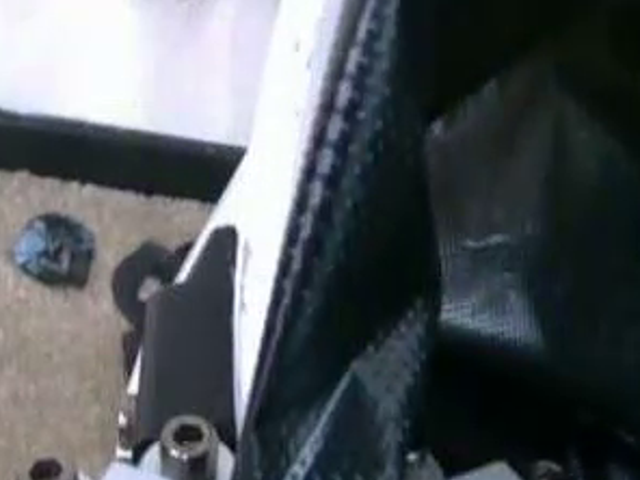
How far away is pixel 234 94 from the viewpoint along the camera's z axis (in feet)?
1.869

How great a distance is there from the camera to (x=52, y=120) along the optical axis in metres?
0.542

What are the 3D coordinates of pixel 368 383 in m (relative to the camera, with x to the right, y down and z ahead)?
(0.006, 0.014, 0.093)

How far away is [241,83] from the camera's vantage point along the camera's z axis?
1.854ft

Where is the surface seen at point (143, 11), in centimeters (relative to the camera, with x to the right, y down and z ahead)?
(-12.8, -12.5, 50.3)

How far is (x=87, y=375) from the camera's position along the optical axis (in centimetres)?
51.4

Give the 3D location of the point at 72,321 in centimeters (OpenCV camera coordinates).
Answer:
(-19.4, 4.8, 52.8)

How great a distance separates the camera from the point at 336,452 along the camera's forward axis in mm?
92

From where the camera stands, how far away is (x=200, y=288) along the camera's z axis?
0.419 feet

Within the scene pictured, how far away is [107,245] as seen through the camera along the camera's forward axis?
57.0cm

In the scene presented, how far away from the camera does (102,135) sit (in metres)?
0.560

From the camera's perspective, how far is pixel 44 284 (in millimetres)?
530
